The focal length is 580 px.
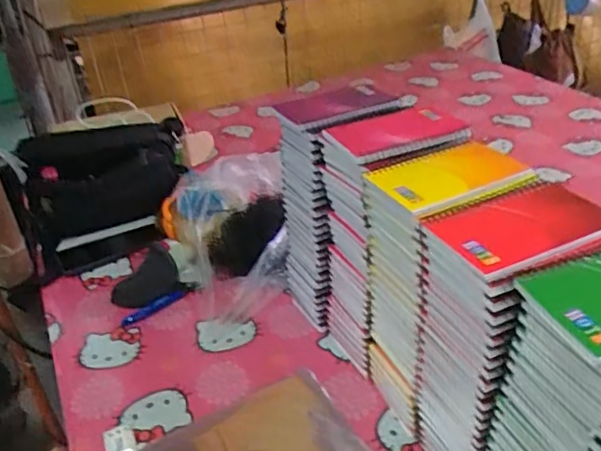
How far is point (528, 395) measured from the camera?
0.421 meters

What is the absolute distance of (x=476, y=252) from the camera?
0.433 metres

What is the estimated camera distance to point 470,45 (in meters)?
1.761

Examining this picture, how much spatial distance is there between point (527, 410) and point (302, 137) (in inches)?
13.86

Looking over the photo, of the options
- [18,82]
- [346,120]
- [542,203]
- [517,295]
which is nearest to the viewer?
[517,295]

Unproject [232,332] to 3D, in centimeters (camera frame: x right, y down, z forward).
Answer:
(-9.0, 14.3, 77.4)

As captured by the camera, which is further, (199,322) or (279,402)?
(199,322)

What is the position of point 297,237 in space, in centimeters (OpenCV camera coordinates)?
(-0.4, 1.6, 75.9)

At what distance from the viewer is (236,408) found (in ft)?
2.229

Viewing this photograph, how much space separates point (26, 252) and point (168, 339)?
28.2 cm

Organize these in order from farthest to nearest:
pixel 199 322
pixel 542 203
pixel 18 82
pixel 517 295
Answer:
pixel 18 82, pixel 199 322, pixel 542 203, pixel 517 295

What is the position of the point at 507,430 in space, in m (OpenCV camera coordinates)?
(0.159, 0.158, 0.449)

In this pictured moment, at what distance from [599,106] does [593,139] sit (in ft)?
0.439

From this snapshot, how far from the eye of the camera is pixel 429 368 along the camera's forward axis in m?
0.540

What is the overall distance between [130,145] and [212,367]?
438 mm

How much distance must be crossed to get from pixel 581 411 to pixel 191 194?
0.684 m

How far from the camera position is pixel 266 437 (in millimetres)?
642

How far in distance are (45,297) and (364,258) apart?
0.517 m

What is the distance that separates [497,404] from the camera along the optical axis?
44.6 cm

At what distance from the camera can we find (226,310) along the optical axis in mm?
798

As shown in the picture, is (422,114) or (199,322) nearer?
(422,114)

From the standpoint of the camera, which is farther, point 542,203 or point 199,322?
point 199,322

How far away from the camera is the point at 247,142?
51.98 inches
